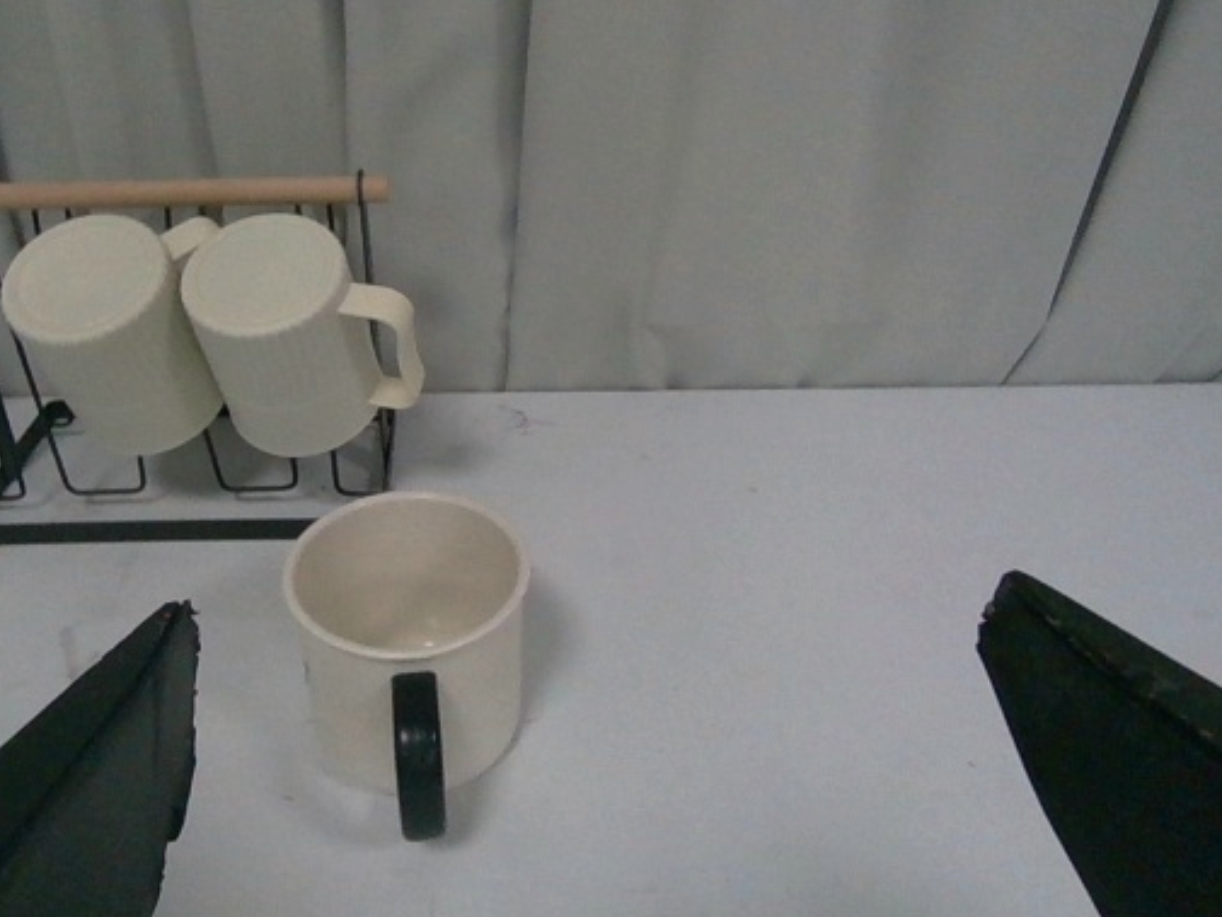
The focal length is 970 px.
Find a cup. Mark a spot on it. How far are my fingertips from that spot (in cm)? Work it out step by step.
Where the fingertips would meet: pixel (548, 608), depth ≈ 10.0 cm
Cup: pixel (405, 586), depth ≈ 43.0 cm
Forward = object depth - fingertip depth = 43.0 - 10.0 = 33.0 cm
Right of the fingertips ≈ -3.8 cm
Down from the fingertips ≈ 6.5 cm
Straight-line distance = √(forward² + right² + down²) = √(33.0² + (-3.8)² + 6.5²) = 33.8 cm
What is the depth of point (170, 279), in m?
0.424
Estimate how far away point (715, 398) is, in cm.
62.9
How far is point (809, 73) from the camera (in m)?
0.500
